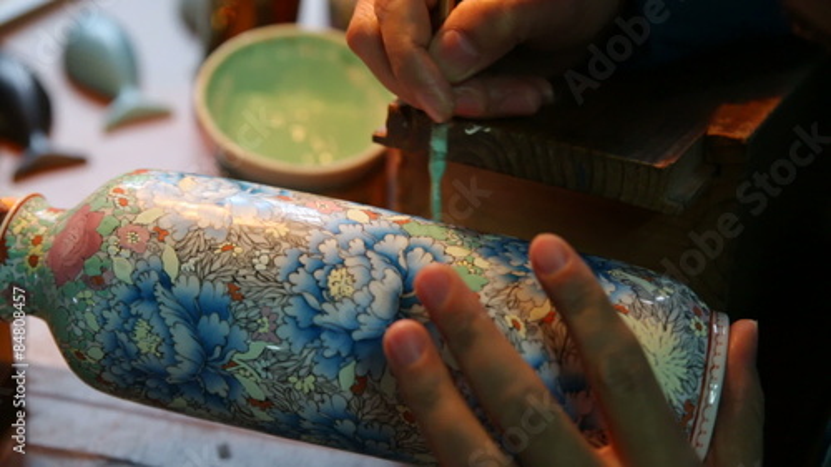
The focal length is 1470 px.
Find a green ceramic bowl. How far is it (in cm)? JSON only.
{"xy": [291, 108], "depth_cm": 79.3}
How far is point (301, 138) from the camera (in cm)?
78.1
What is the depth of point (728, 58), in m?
0.618
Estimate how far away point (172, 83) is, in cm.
84.3
